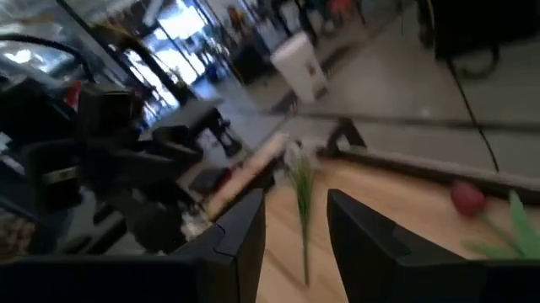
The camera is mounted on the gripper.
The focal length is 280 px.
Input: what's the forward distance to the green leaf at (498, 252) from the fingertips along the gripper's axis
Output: 0.148 m
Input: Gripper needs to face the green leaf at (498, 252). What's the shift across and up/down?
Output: Right 0.240 m; down 0.155 m
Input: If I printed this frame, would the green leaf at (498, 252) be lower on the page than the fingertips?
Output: Yes
